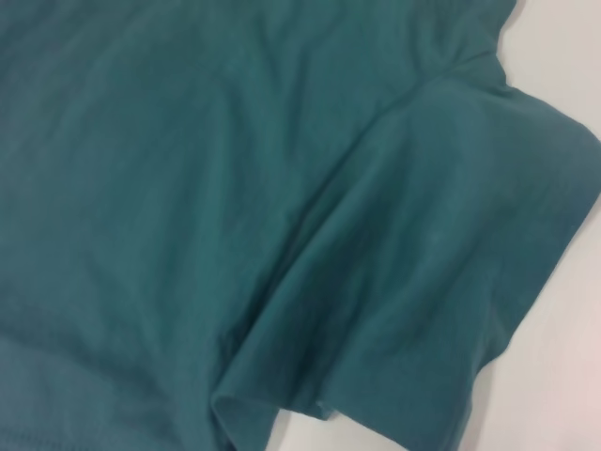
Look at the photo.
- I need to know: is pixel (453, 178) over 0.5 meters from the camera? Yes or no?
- no
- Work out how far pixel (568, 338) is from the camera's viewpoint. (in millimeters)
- about 263 millimeters
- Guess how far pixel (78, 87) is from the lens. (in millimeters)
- about 266 millimeters
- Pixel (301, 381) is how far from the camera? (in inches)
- about 9.6 inches
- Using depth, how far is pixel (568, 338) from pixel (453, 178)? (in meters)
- about 0.090 meters
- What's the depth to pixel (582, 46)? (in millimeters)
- about 306 millimeters
